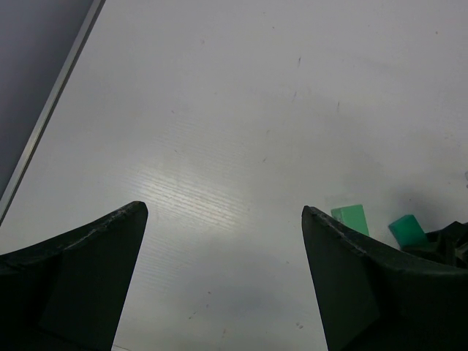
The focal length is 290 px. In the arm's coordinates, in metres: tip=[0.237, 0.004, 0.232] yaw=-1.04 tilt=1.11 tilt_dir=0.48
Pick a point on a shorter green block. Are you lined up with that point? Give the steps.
Shorter green block: at (406, 230)
Going straight down, the gripper lands at: (215, 229)
Offset right in the picture: about 0.246 m
Offset up in the picture: about 0.000 m
Picture right, in the arm's axes = (cos(yaw), sin(yaw)) = (cos(-1.04), sin(-1.04)) = (0.506, -0.862)
Picture up, in the arm's axes = (-sin(yaw), cos(yaw)) = (0.862, 0.506)
Move = offset right * picture right + offset up * picture up = 0.246 * (0.506, -0.862) + 0.000 * (0.862, 0.506) = (0.124, -0.212) m
New position = tip + move = (0.237, 0.004) + (0.124, -0.212) = (0.361, -0.208) m
Length of the move = sqrt(0.124^2 + (-0.212)^2) = 0.246 m
Lined up (within 0.02 m)? 0.246 >= 0.02, so no
